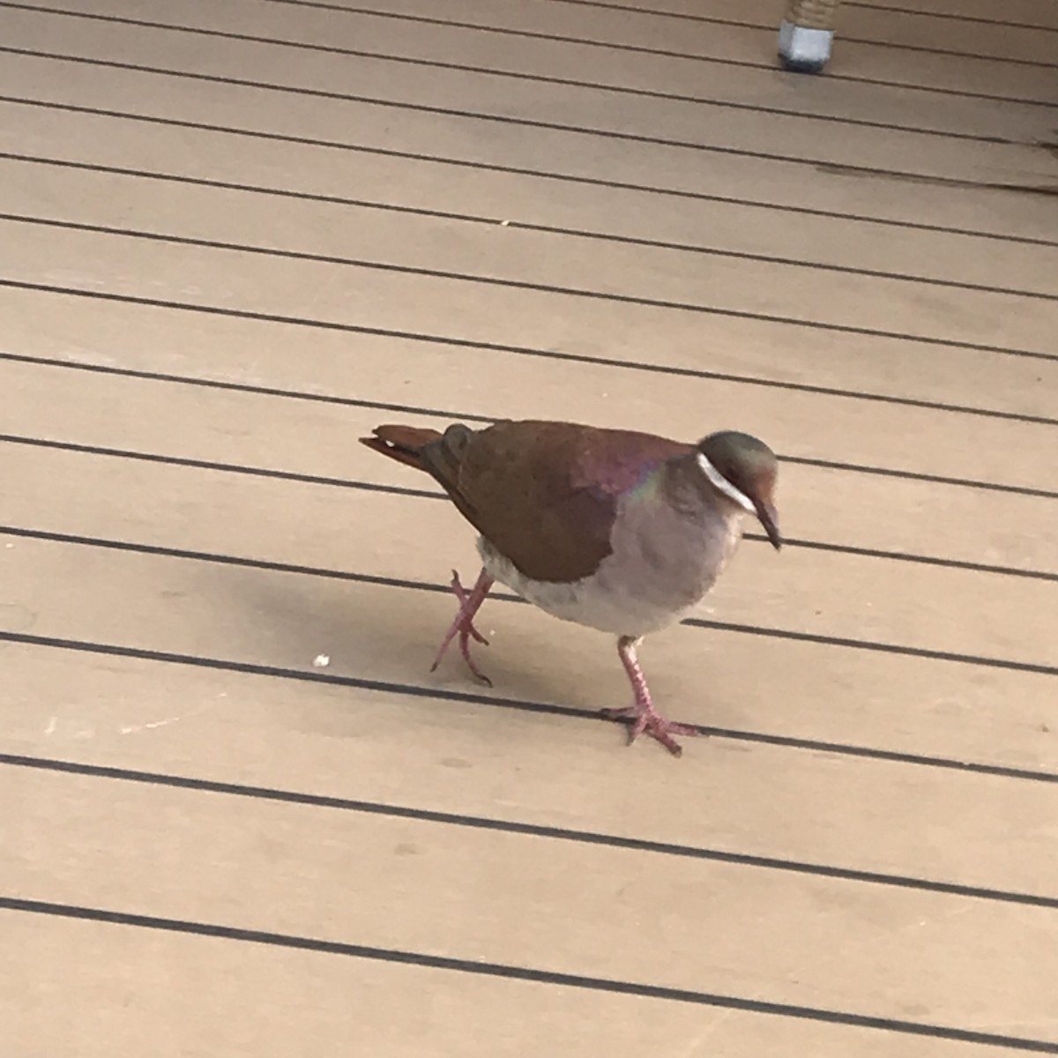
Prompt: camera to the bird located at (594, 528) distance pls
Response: Close to 46.9in.

